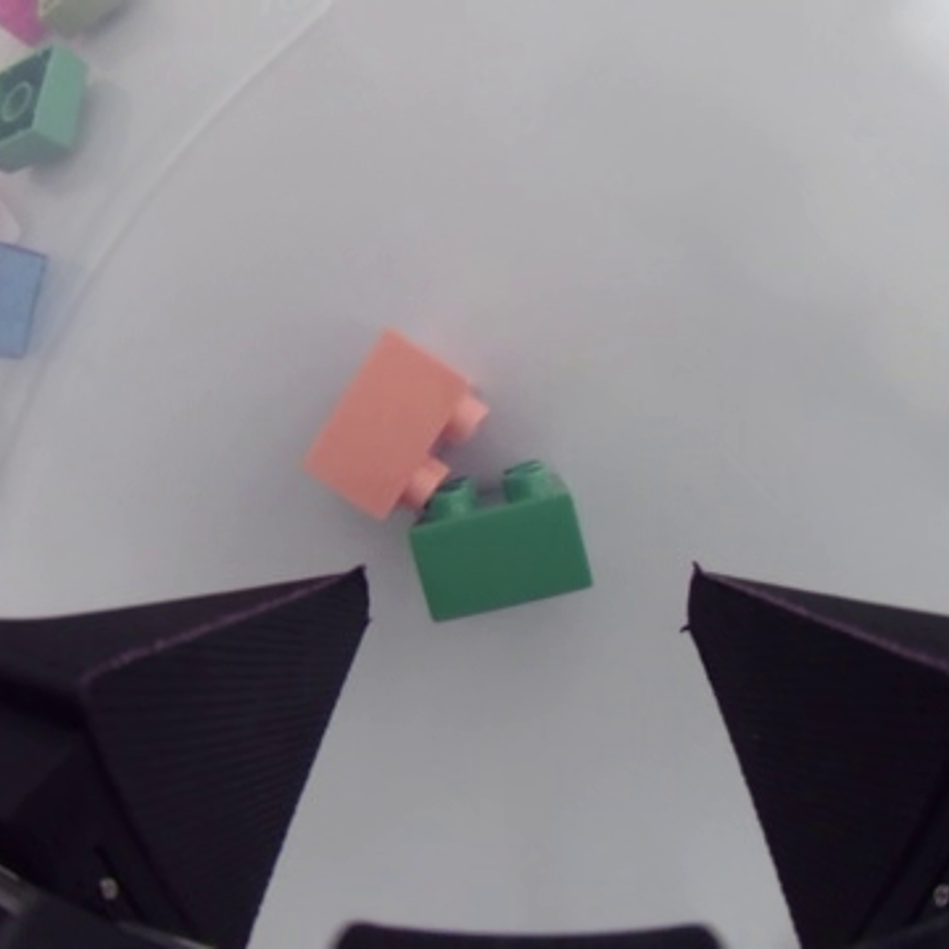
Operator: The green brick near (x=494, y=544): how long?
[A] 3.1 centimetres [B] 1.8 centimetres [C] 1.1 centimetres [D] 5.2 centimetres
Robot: A
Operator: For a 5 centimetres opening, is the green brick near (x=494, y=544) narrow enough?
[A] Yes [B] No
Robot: A
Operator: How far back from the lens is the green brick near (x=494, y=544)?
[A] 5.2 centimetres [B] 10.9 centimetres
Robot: B
